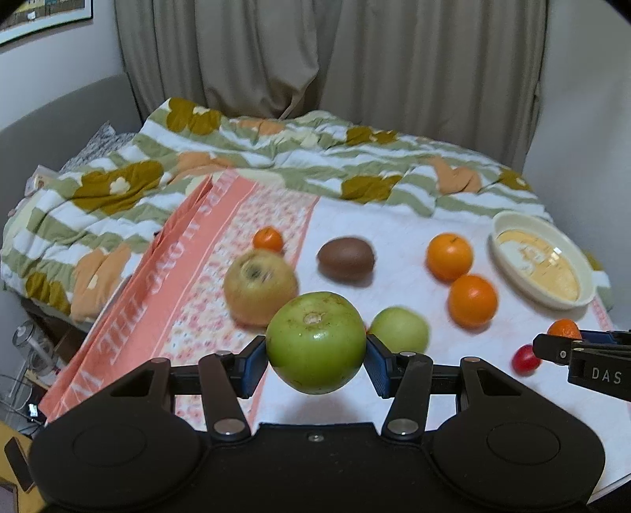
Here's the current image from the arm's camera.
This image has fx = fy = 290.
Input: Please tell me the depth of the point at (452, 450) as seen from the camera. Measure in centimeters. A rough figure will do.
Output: 5 centimetres
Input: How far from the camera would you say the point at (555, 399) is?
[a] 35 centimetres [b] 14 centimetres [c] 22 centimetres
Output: c
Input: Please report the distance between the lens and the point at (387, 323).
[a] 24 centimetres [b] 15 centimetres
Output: a
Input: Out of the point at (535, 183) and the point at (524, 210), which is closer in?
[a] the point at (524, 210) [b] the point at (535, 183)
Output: a
